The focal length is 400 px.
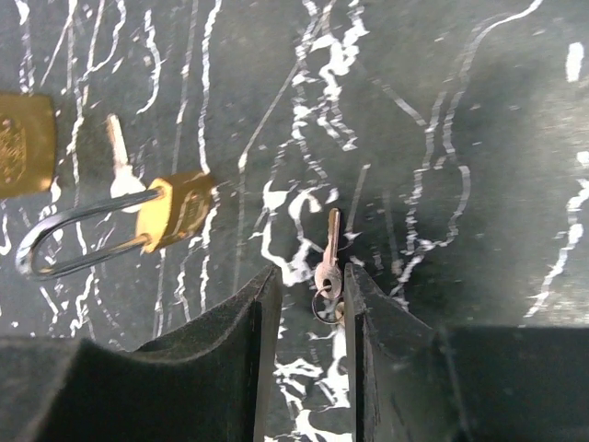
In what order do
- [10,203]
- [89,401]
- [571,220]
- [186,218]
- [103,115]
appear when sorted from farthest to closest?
[10,203]
[103,115]
[186,218]
[571,220]
[89,401]

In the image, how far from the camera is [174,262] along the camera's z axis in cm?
19.0

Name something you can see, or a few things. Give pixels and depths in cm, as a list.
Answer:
- table [512,184]: 12.1 cm

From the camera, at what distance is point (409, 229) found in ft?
0.455

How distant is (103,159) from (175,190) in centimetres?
6.5

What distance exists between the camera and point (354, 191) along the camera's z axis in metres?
0.144

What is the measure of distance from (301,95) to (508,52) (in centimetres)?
6.9

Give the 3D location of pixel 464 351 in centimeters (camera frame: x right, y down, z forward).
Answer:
(1.6, 1.2, 3.5)

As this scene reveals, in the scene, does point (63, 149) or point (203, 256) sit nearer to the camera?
point (203, 256)

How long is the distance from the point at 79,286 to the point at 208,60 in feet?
0.468

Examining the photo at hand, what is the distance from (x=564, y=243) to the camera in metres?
0.118

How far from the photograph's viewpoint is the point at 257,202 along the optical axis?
163 millimetres

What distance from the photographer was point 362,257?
0.149 m

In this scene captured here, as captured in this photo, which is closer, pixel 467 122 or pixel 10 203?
pixel 467 122

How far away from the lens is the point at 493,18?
0.113 meters

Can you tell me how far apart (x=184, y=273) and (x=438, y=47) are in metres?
0.141

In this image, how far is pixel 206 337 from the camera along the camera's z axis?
81 mm

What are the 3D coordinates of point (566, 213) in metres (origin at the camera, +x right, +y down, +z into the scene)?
(0.084, -0.002, 0.116)
